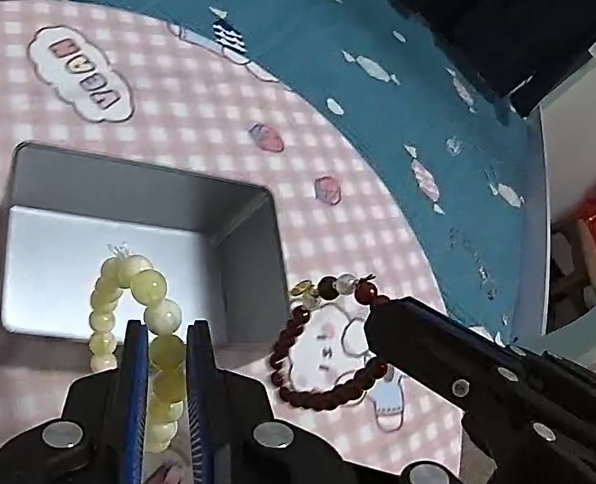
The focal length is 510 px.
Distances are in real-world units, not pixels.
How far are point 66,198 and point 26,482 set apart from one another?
224mm

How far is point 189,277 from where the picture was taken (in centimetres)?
30.8

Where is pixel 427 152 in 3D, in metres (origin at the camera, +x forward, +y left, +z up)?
(1.127, -0.301, 0.195)

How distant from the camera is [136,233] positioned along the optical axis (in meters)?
0.298

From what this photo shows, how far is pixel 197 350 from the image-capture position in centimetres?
10.5

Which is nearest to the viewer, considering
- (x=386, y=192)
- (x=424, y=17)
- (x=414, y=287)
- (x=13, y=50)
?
(x=13, y=50)

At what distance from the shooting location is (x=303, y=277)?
0.367 meters

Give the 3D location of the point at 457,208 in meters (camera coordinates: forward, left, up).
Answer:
(1.093, -0.359, 0.068)

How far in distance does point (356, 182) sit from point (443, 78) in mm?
1102

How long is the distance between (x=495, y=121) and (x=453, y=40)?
27.5 centimetres

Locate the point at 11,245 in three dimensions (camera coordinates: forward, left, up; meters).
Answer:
(0.244, 0.154, -0.004)

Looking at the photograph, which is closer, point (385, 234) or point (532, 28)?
point (385, 234)

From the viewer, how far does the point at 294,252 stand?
372mm

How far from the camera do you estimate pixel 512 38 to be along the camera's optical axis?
1.346 meters

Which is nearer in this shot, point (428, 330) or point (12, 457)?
point (12, 457)

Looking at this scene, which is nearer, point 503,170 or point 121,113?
point 121,113

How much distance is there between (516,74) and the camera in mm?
1413

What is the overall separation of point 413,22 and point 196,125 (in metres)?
1.352

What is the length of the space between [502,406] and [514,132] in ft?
5.333

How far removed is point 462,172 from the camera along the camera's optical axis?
3.887ft

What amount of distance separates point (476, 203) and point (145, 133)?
0.978 m

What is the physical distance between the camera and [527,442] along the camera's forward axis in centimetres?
10.1

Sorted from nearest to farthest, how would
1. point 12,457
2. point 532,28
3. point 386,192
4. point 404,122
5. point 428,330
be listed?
point 12,457
point 428,330
point 386,192
point 404,122
point 532,28
